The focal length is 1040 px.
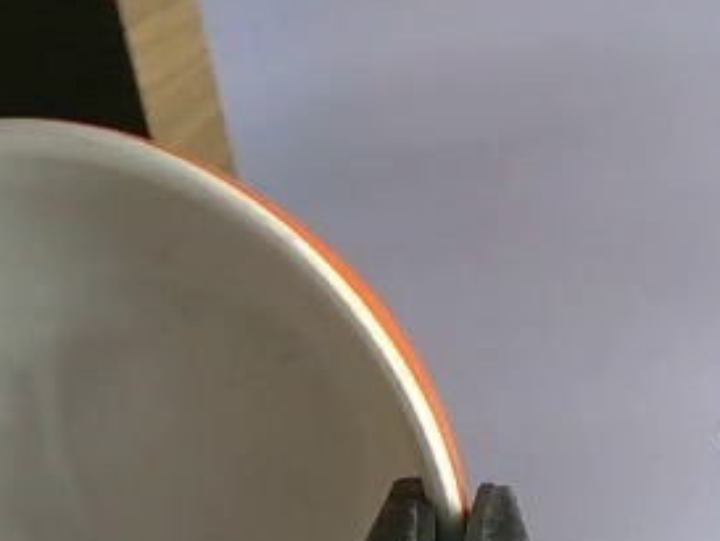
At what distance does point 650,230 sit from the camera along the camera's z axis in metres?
0.45

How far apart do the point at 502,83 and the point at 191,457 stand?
0.30m

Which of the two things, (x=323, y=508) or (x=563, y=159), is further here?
(x=563, y=159)

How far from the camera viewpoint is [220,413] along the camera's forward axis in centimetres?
16.7

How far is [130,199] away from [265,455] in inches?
1.81

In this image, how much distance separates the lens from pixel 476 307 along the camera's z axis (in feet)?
1.60

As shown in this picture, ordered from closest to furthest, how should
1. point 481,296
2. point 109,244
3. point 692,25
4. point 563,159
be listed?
1. point 109,244
2. point 692,25
3. point 563,159
4. point 481,296

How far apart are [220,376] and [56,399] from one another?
0.03m

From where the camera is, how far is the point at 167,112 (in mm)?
367

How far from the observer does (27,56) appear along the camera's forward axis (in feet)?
0.68

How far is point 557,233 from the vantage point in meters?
0.46

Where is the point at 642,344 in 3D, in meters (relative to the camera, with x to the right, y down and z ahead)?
(0.132, 0.034, 0.473)

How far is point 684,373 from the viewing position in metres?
0.47

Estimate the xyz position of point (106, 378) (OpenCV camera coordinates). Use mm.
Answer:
(-40, 18, 171)

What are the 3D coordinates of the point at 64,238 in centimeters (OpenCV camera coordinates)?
(-4.1, -0.4, 15.5)

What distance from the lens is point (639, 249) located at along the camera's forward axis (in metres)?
0.45

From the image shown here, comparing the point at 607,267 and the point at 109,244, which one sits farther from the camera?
the point at 607,267

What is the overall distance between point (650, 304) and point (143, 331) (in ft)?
1.12

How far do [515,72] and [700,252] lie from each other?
11.3 cm

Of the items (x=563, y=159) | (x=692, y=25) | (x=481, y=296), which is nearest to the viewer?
(x=692, y=25)

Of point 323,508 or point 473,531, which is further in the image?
point 323,508

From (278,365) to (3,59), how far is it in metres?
0.09

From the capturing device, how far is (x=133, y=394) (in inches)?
6.72
